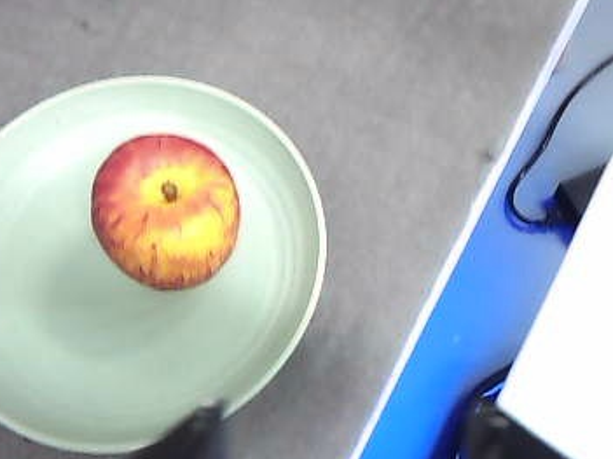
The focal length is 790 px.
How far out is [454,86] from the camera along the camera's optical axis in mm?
455

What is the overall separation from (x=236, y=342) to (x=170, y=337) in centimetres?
3.5

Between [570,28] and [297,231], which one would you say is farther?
[570,28]

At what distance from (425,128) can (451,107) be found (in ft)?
0.066

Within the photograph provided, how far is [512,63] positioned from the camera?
0.457 metres

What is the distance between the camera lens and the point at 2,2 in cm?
49.9

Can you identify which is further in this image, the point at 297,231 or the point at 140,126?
the point at 140,126

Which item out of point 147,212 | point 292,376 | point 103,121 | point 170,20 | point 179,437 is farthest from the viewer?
point 170,20

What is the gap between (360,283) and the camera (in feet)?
1.363

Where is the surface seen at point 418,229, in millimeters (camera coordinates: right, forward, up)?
(60, 424, 0)

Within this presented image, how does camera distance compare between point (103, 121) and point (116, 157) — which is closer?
point (116, 157)

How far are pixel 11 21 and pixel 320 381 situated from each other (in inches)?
11.34

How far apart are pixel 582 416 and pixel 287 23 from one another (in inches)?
10.94

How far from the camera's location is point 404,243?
42.2 cm

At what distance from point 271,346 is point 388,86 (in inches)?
6.59

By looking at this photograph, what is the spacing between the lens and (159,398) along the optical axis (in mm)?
398

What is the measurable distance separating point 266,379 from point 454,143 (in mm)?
168

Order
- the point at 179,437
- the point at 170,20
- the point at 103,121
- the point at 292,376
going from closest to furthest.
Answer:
1. the point at 179,437
2. the point at 292,376
3. the point at 103,121
4. the point at 170,20

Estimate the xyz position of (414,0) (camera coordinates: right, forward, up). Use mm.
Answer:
(65, 478, 137)

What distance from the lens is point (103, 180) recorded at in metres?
0.369

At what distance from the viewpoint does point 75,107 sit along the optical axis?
0.442 meters

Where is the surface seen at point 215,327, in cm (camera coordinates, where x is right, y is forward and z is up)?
(-4.7, 41.0, -5.1)

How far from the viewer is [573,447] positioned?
0.370 meters
